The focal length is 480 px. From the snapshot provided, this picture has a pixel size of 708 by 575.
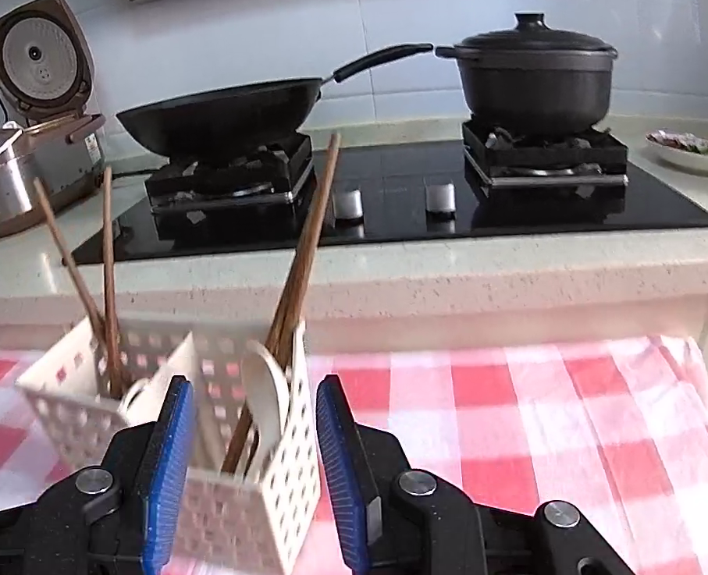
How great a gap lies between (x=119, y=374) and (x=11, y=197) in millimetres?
590

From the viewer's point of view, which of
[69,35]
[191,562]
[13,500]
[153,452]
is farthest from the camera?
[69,35]

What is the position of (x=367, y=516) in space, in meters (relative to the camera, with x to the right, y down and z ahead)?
(0.004, 0.039, 0.075)

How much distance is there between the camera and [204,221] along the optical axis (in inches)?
23.36

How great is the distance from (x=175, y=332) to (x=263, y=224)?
30.0 cm

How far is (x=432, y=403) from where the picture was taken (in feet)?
1.33

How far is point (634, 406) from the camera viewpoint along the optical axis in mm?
366

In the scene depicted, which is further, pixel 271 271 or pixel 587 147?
pixel 587 147

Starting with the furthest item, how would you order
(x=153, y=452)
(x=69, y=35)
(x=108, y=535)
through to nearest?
(x=69, y=35), (x=153, y=452), (x=108, y=535)

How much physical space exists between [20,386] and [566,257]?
1.439 feet

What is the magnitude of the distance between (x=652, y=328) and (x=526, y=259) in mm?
177

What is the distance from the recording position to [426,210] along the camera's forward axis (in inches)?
21.46

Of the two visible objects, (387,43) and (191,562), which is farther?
(387,43)

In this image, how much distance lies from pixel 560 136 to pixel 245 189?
43.8 cm

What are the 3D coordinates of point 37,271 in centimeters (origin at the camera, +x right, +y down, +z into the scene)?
(-39.5, -1.8, 51.2)

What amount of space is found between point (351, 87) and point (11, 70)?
0.75 meters

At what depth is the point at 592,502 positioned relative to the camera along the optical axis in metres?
0.29

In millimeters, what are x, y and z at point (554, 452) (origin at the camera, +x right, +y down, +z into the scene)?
(162, 126, 340)

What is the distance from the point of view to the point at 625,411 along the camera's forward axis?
363 millimetres

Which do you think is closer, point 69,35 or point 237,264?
point 237,264

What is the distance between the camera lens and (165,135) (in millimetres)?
584

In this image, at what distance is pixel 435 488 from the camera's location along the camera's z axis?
0.08 metres

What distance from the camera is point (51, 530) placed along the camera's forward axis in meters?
0.06
